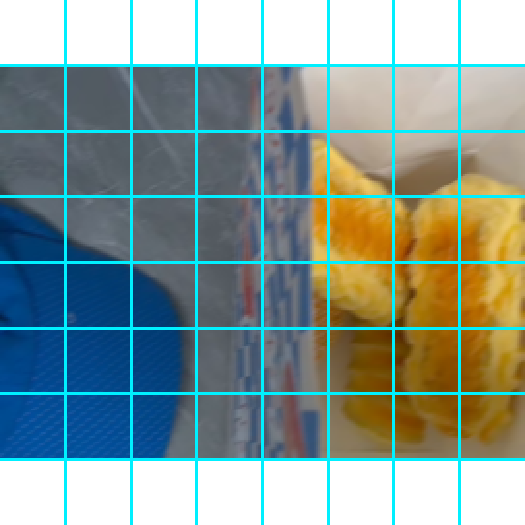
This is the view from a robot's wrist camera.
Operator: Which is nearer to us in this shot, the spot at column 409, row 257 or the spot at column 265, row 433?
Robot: spot at column 265, row 433
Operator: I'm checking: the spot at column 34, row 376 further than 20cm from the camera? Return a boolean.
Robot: True
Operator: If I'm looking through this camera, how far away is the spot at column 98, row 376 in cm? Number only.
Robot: 32.0
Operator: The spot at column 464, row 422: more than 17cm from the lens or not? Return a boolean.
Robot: True
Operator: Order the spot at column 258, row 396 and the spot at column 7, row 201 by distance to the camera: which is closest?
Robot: spot at column 258, row 396
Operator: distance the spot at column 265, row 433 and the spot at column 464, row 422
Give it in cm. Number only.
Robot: 16.0
